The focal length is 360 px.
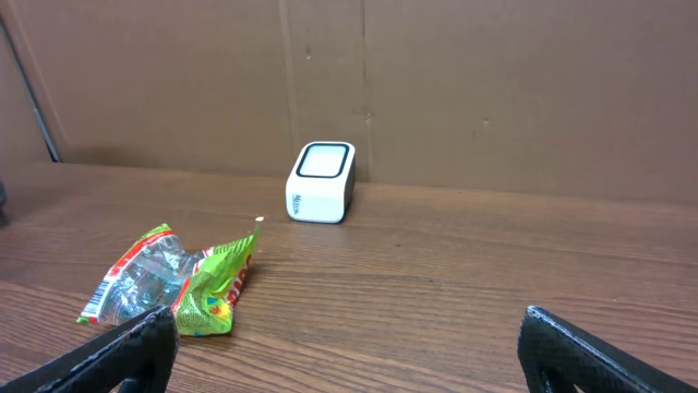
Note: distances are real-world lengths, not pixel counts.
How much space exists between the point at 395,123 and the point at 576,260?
335 millimetres

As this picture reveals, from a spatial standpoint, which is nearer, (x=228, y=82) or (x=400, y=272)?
(x=400, y=272)

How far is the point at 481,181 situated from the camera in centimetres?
60.5

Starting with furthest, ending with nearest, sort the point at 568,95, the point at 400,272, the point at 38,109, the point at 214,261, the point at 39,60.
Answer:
the point at 38,109 > the point at 39,60 > the point at 568,95 > the point at 400,272 > the point at 214,261

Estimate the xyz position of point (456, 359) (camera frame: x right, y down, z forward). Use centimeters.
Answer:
(9.5, 14.1, 30.2)

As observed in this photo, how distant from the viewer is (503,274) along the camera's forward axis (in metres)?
0.399

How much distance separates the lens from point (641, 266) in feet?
1.304

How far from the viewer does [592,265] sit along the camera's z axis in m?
0.404

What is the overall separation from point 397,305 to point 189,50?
0.609m

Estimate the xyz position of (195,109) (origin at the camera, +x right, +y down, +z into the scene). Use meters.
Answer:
(-0.309, -0.175, 0.726)

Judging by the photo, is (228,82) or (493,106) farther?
(228,82)

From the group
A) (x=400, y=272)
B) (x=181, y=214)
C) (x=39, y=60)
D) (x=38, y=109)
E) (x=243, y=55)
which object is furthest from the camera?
(x=38, y=109)

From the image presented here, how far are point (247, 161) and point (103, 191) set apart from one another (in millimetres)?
286

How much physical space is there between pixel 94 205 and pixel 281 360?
0.532 m

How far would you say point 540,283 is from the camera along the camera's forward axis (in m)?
0.382

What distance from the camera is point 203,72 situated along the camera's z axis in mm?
683

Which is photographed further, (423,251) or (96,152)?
(96,152)

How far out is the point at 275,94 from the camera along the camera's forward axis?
65.5 centimetres

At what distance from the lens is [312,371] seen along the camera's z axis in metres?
0.298

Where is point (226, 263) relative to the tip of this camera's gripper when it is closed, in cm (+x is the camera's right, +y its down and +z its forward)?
(-12.4, 3.7, 27.3)

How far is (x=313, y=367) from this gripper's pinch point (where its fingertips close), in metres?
0.238

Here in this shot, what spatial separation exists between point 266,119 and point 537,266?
51.8 centimetres

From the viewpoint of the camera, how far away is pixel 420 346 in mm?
315

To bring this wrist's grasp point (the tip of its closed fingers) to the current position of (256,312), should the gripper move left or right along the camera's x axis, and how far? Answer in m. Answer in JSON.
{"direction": "left", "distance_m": 0.092}

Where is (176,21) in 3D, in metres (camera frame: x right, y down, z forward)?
(-0.317, -0.324, 0.655)

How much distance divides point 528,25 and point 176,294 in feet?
1.834

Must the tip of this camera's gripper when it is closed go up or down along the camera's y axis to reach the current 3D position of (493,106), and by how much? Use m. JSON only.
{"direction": "up", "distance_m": 0.172}
